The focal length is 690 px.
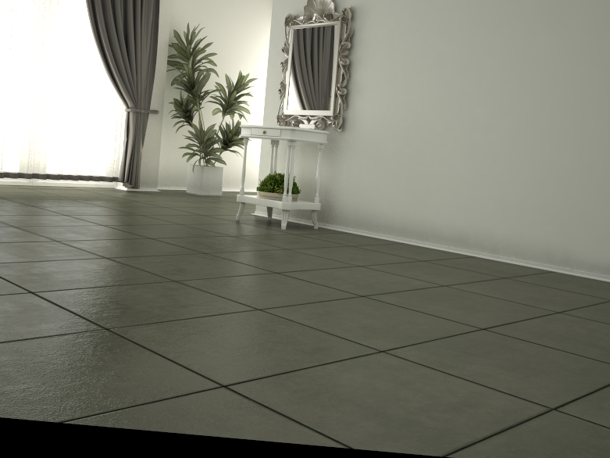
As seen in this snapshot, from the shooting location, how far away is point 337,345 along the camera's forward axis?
2244 mm

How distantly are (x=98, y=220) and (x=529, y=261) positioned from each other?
3035mm

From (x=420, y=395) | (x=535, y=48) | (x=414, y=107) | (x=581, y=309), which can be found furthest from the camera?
(x=414, y=107)

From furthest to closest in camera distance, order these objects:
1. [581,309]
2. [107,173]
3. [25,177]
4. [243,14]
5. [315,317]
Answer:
1. [243,14]
2. [107,173]
3. [25,177]
4. [581,309]
5. [315,317]

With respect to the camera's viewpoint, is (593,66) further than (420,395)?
Yes

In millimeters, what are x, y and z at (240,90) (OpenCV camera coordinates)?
(-804, -1739, 8609)

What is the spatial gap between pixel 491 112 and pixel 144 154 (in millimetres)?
4881

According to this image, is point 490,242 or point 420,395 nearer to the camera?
point 420,395

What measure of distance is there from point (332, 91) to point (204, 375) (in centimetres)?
410

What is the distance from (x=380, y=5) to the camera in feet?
17.5

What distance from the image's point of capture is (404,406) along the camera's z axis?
1737 mm

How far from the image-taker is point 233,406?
5.45 feet

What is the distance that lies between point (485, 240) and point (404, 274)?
1.20 metres

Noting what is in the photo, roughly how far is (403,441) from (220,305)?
50.2 inches

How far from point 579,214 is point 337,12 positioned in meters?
2.65

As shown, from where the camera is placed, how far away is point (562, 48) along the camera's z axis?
4230mm

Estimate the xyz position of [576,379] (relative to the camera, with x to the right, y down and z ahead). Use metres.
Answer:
(0.81, 0.45, 2.06)

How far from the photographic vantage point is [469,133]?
4.76m

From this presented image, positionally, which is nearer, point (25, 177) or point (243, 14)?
point (25, 177)

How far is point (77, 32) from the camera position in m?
7.52

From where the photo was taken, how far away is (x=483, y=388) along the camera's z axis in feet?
6.29

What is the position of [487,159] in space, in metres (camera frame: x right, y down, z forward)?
(1.25, -0.48, 4.65)

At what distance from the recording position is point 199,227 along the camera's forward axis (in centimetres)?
510
